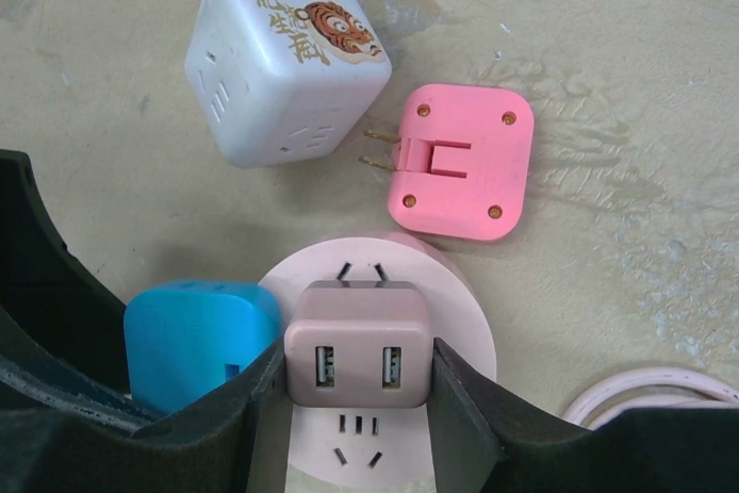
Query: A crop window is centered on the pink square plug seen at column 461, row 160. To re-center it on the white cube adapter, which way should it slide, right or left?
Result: Left
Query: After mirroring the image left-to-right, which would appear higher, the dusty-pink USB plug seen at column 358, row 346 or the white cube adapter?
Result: The white cube adapter
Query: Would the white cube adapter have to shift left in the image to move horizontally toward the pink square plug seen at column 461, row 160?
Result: No
